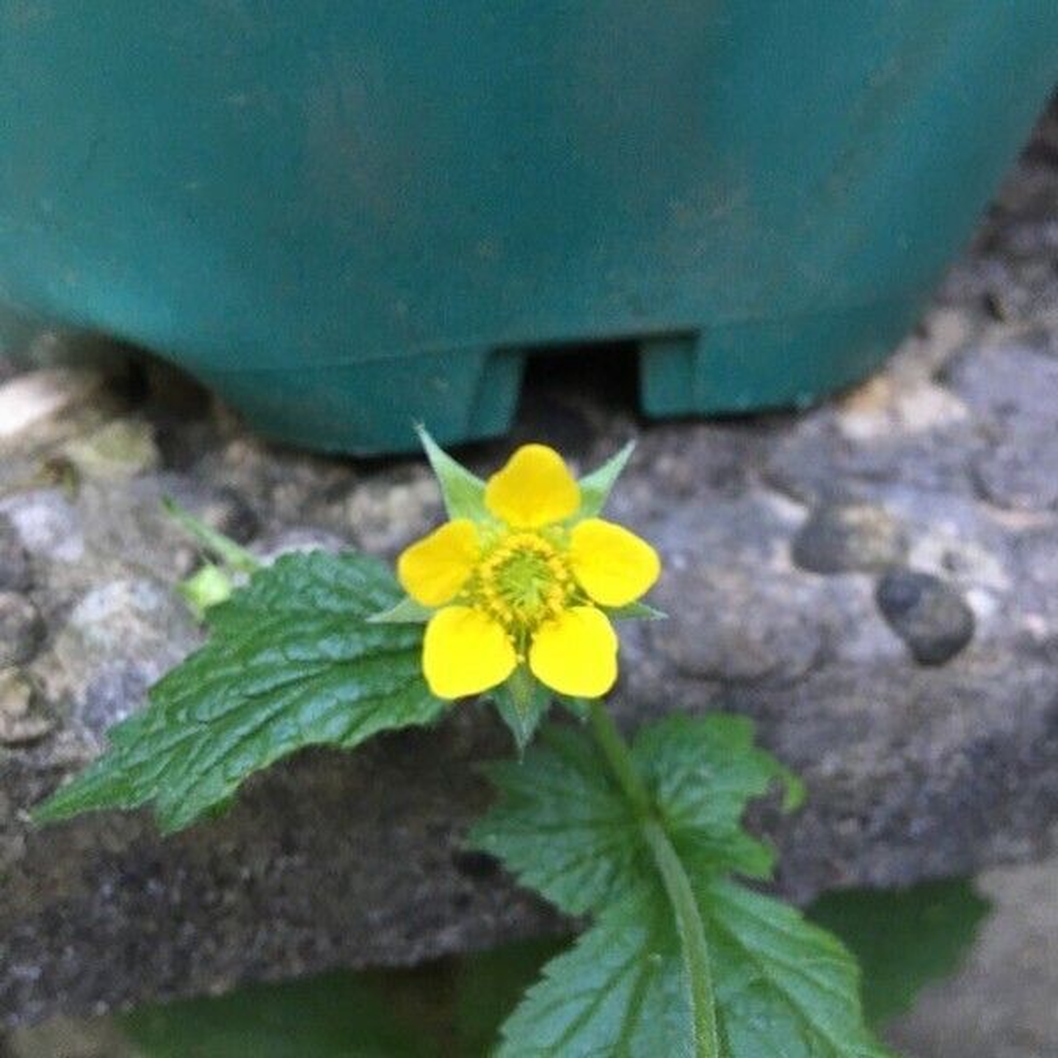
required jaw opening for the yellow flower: 0.013 m.
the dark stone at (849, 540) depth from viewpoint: 0.170 m.
